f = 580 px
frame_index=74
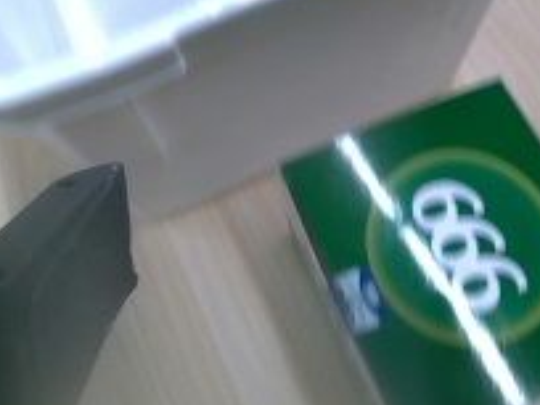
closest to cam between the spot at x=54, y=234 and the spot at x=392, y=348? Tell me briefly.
The spot at x=54, y=234, it seems.

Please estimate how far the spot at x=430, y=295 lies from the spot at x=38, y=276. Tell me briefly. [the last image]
Approximately 11.1 cm.

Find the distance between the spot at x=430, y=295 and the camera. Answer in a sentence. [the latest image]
The depth is 15.4 cm.

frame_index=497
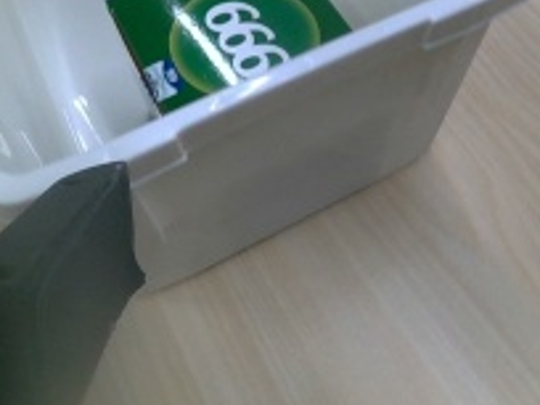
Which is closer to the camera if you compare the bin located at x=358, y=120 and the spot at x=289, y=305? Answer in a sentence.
It looks like the bin located at x=358, y=120 is nearer.

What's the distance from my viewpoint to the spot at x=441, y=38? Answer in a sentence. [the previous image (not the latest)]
Its depth is about 19.9 cm.

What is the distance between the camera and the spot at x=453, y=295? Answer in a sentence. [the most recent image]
Its depth is about 24.2 cm.

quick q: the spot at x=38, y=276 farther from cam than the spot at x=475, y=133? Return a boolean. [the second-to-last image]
false

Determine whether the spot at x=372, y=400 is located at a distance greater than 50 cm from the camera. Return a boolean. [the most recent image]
false

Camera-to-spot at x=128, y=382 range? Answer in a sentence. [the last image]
The spot at x=128, y=382 sits about 23.9 cm away.

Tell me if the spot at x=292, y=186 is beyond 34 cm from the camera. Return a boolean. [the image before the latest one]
false

